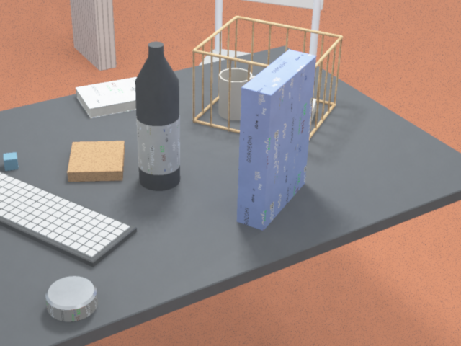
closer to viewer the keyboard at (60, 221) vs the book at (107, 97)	keyboard
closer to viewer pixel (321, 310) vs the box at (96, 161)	box at (96, 161)
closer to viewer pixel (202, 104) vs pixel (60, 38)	pixel (202, 104)
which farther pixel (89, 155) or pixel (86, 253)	pixel (89, 155)
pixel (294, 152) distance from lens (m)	1.57
